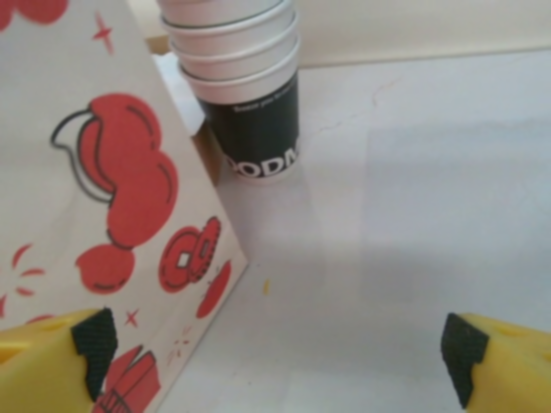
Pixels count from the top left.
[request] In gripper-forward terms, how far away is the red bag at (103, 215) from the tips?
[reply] Approx. 4.6cm.
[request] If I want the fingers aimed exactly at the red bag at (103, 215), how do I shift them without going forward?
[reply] 6.8cm left and 1.0cm up.
